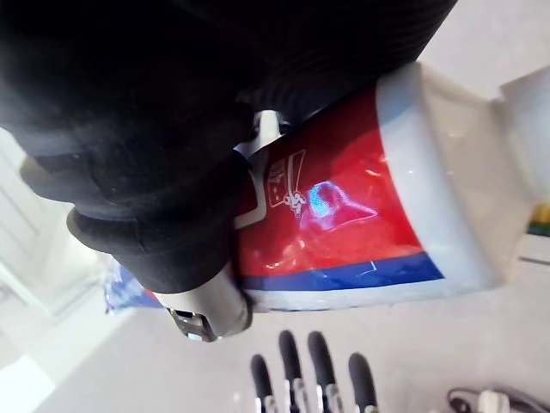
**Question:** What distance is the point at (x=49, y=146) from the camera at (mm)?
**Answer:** 48

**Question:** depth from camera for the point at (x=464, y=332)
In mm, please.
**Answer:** 571

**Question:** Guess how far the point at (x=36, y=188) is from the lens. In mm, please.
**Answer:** 59

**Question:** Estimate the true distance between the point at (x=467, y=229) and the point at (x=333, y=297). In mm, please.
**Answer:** 38

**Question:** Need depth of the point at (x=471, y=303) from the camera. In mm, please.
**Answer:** 520

